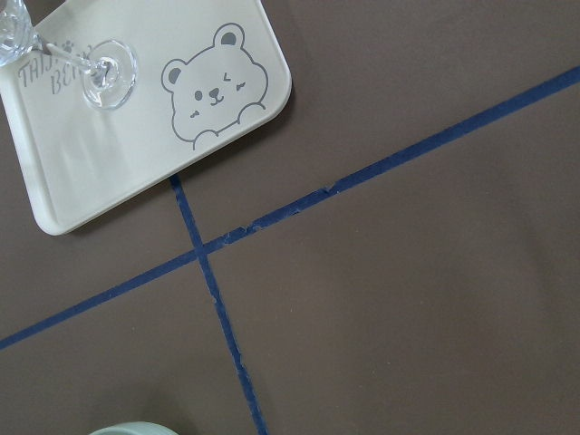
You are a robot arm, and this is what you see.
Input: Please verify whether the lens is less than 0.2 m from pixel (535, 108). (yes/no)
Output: No
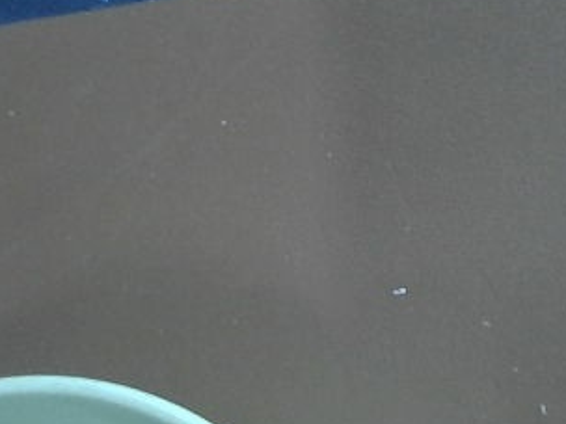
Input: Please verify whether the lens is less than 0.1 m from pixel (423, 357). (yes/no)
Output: No
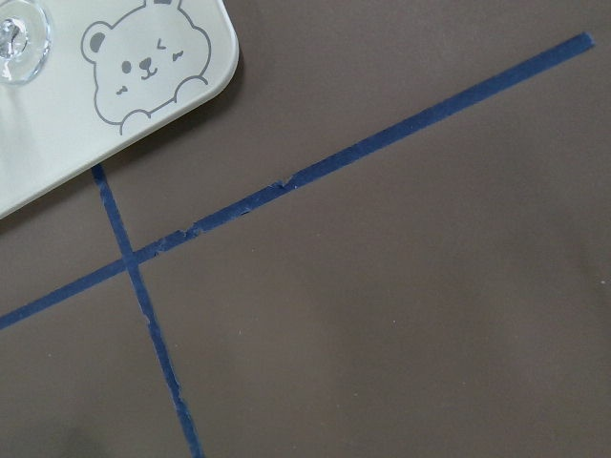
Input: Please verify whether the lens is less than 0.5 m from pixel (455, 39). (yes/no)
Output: Yes
